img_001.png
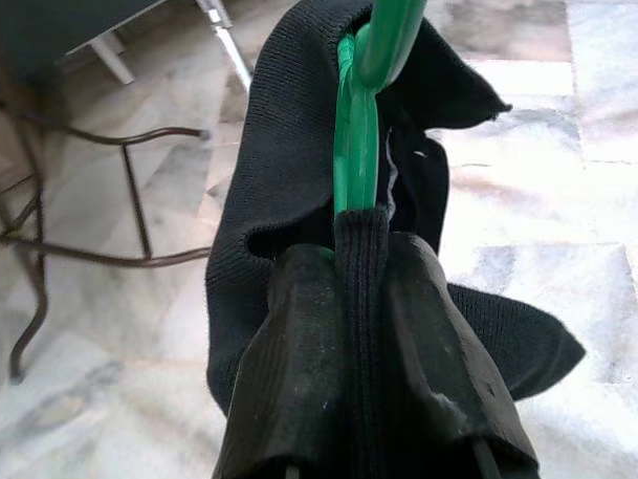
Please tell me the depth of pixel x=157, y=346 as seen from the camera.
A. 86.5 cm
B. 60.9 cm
A
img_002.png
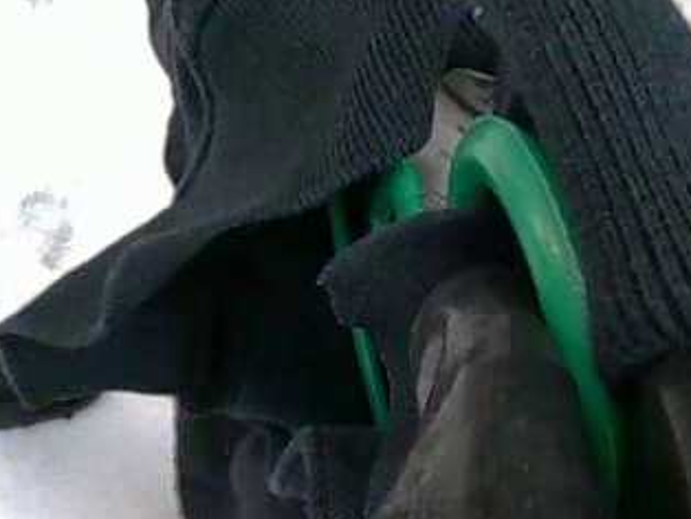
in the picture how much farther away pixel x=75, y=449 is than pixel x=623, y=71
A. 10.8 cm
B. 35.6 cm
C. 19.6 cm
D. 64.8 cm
D
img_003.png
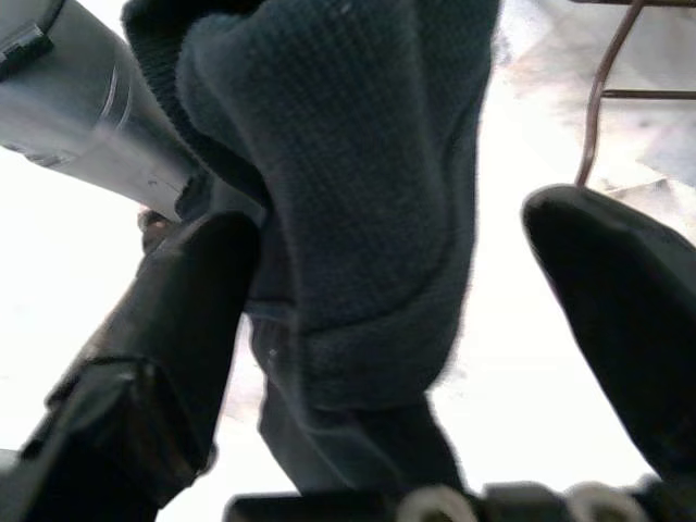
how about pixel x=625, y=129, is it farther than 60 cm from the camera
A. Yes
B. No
A
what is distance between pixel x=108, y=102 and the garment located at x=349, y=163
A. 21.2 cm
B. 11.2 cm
A
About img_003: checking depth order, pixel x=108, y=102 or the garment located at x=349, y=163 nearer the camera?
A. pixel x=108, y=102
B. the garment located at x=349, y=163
B
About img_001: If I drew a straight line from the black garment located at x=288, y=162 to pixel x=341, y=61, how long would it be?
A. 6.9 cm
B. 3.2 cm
B
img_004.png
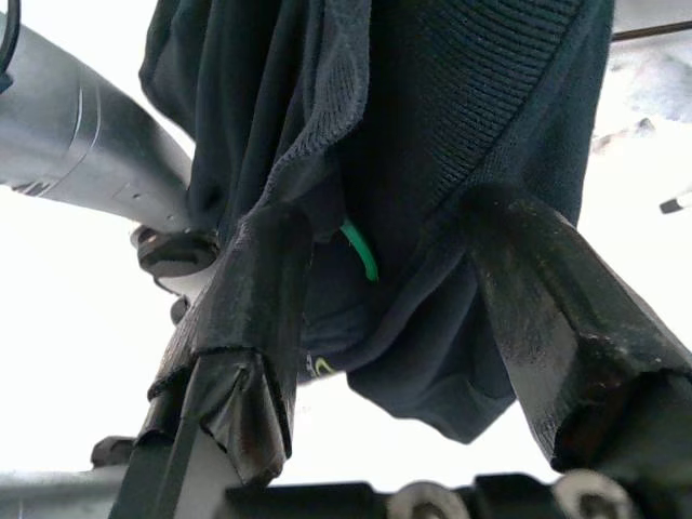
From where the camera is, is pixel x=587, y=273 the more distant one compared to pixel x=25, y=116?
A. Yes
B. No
B
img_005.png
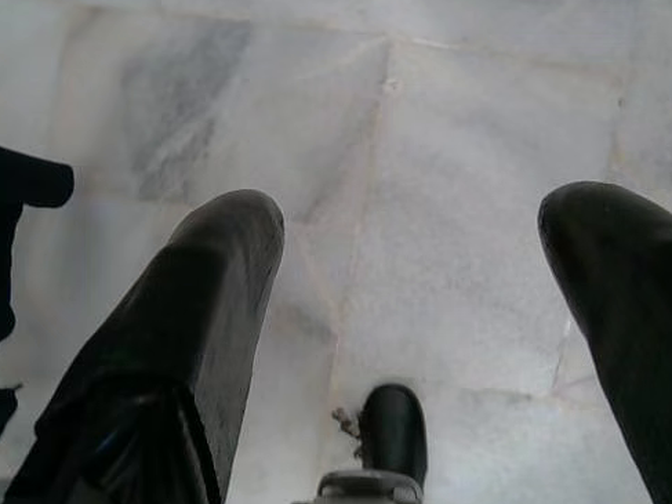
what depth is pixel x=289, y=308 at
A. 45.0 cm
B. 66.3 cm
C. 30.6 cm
B
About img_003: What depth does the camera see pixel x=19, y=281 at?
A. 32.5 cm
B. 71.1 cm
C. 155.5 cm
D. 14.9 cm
B
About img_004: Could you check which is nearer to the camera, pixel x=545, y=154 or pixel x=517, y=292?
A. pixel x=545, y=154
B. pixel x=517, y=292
B
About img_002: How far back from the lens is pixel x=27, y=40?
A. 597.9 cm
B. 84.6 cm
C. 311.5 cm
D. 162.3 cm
B
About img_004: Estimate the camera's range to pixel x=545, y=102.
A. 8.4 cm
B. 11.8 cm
A
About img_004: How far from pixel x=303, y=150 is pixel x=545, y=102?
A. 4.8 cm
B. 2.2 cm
A
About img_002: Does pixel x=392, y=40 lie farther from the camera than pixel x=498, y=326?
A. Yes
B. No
A
